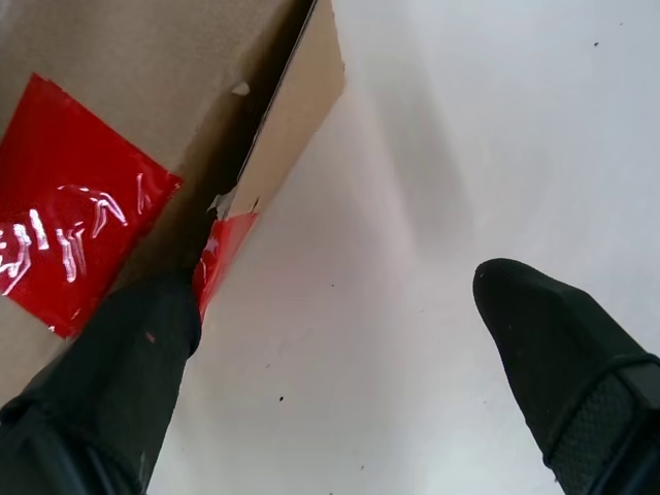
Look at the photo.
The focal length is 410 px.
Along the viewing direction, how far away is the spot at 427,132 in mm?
144 millimeters.

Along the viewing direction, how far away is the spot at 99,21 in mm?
84 millimeters.

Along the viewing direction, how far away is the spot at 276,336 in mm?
151 millimeters.

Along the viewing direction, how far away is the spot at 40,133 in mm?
86 millimeters.

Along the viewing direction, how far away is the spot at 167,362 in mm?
75 millimeters.

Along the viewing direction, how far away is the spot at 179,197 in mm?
87 millimeters.

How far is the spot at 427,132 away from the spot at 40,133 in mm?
114 millimeters.

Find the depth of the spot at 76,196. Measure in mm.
85 millimeters.

